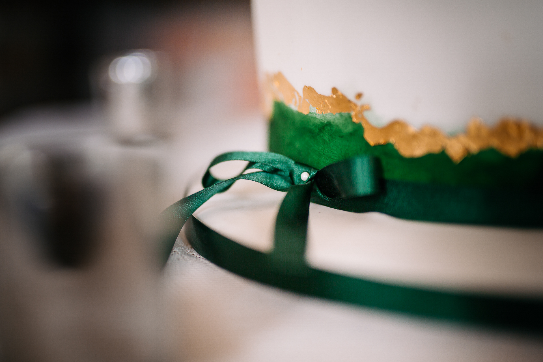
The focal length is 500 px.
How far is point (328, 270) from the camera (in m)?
0.188
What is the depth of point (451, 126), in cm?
19.0
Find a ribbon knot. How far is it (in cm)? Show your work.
Position in the image: (291, 205)
Edges: (161, 218), (377, 179)
Apparent span = sqrt((377 - 161)^2 + (218 - 179)^2) = 219 px
Real span ≈ 9.4 cm
Depth = focal length * real span / apparent span = 500 * 9.4 / 219 = 21.5 cm
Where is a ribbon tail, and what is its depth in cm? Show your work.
Position in the image: (292, 230)
Edges: (286, 273), (298, 185)
Apparent span = sqrt((298 - 286)^2 + (273 - 185)^2) = 89 px
Real span ≈ 3.5 cm
Depth = focal length * real span / apparent span = 500 * 3.5 / 89 = 19.7 cm
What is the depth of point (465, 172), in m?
0.191
